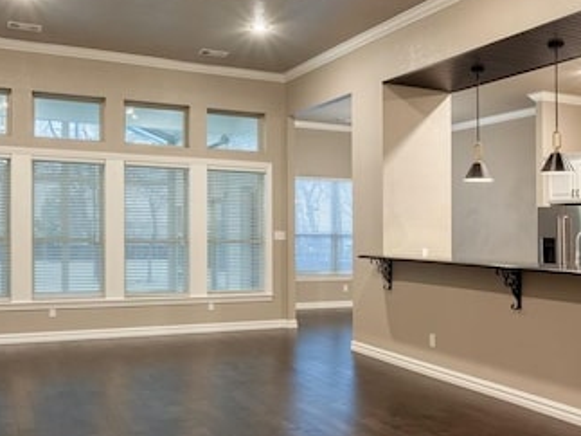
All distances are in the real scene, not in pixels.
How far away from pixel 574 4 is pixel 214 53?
169 inches

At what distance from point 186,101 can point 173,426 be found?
187 inches

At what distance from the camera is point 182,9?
598cm

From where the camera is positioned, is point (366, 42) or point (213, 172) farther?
point (213, 172)

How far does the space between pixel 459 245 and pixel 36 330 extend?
7168mm

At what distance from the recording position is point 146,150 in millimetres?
7895

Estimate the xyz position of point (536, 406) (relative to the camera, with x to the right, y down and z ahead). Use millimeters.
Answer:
(1765, 1343, 4591)

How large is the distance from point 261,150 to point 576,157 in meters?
4.08

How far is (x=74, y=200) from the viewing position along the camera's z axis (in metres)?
7.62

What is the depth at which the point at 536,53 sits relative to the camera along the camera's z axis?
5.23m

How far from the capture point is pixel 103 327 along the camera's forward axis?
7.66 meters

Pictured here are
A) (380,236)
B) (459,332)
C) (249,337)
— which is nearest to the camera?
(459,332)

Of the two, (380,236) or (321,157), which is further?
(321,157)

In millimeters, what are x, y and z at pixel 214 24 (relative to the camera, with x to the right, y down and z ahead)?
(-743, -1913, 6401)

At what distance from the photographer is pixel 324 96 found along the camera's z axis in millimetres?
7577

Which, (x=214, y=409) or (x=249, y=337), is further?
(x=249, y=337)

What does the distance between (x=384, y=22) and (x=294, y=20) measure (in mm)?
868

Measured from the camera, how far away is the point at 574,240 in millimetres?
8134

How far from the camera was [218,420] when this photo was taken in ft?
14.3

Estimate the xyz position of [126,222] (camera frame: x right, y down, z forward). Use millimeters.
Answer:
(-1957, 52, 7814)

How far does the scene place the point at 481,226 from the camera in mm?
10685

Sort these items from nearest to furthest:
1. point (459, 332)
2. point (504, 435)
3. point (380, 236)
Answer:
point (504, 435)
point (459, 332)
point (380, 236)

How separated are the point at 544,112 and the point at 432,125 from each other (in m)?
3.12
